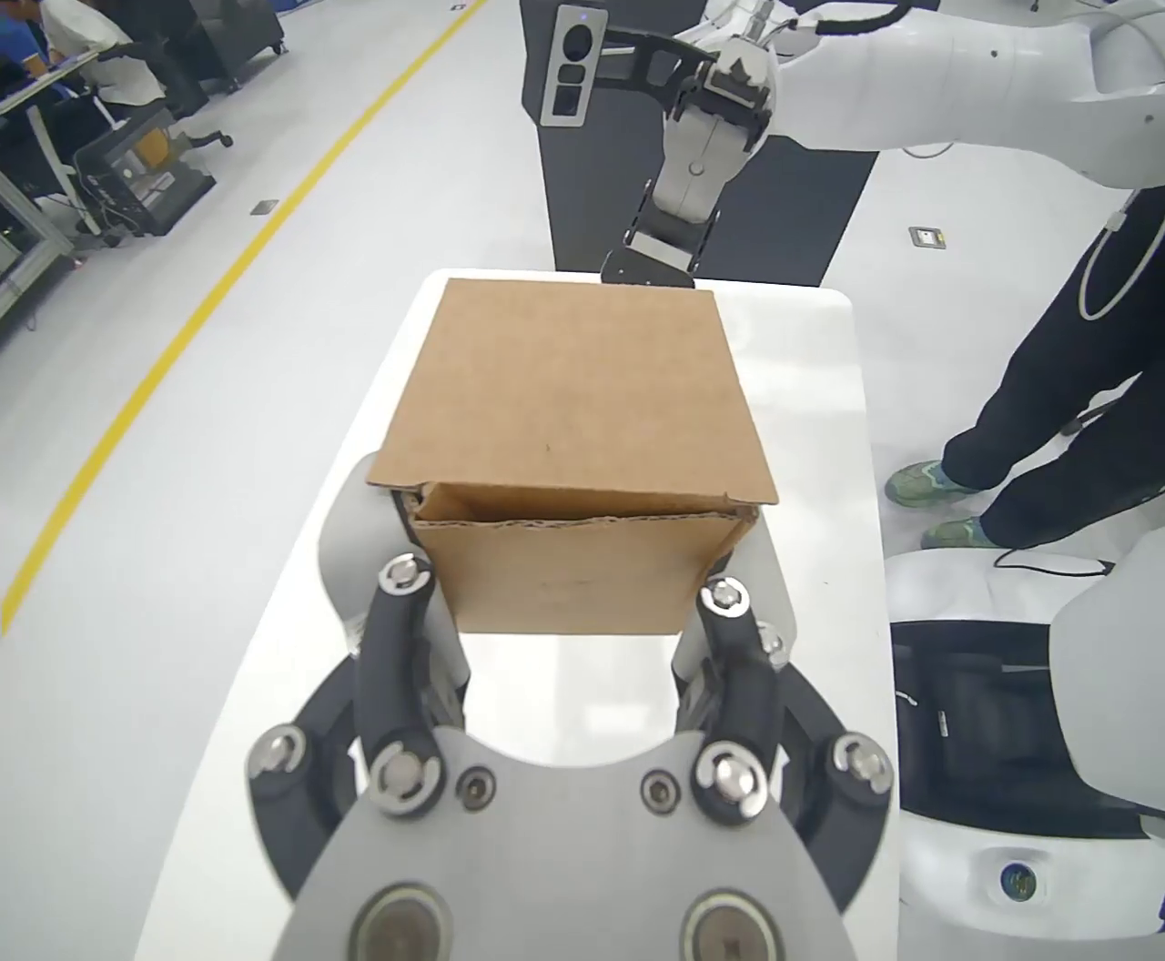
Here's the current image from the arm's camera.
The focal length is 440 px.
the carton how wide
Roughly 82 millimeters
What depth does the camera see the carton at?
Roughly 96 millimeters
